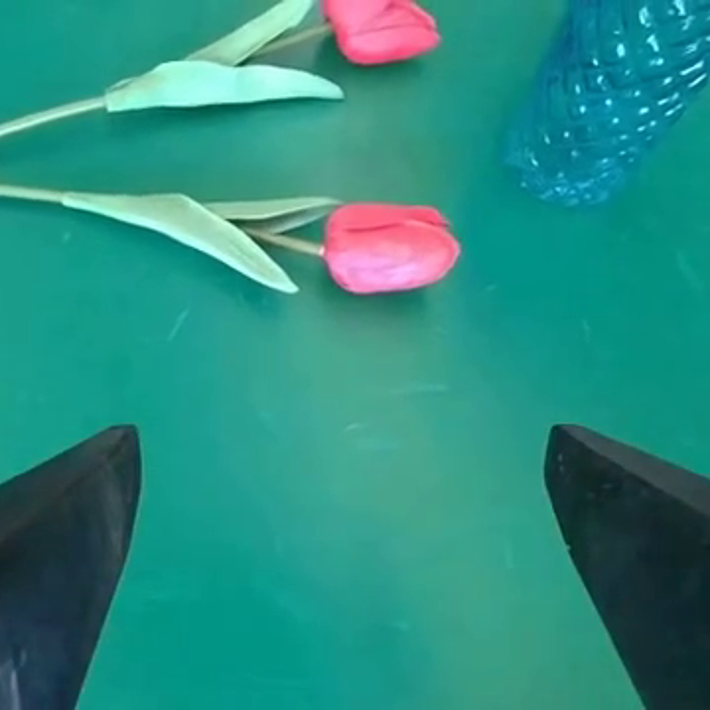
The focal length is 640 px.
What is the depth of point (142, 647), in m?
0.206
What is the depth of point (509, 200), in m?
0.270
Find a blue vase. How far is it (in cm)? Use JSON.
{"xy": [641, 50], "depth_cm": 20.4}
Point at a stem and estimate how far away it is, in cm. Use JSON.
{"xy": [290, 243], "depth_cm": 25.6}
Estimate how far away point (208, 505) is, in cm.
22.2
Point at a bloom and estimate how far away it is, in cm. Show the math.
Location: (391, 247)
Edges: (324, 248), (458, 248)
Size in the image = 458 - 324 = 134 px
True size ≈ 4.8 cm
Depth = focal length * true size / size in the image = 640 * 4.8 / 134 = 22.9 cm
